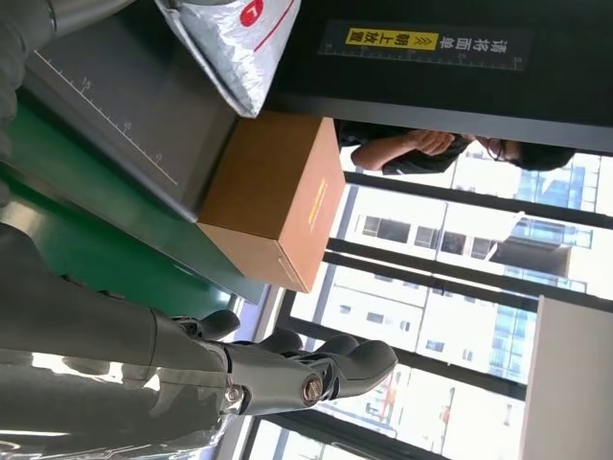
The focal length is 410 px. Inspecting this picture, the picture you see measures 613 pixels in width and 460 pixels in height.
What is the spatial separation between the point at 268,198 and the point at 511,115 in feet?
0.89

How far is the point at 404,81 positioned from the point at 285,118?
0.519 feet

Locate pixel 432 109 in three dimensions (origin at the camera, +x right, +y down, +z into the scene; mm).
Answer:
(128, -122, 427)

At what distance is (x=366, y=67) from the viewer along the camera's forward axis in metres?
0.46

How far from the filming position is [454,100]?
1.391 ft

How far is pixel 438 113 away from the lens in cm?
43.1

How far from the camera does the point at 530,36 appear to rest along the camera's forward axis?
0.43m

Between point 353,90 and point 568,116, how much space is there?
8.10 inches

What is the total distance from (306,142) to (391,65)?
132 mm

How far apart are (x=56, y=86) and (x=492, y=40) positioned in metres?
0.41

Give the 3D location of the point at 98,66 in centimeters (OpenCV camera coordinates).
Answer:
(-15.6, -12.3, 30.1)

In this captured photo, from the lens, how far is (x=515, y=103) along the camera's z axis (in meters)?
0.41

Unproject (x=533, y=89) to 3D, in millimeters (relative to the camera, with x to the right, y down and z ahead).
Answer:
(219, -136, 411)

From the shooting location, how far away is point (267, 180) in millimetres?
510

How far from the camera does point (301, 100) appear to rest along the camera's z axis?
47.0 cm

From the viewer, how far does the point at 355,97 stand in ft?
1.47

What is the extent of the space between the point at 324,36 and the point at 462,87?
0.17m

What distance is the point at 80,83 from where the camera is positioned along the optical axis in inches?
11.41
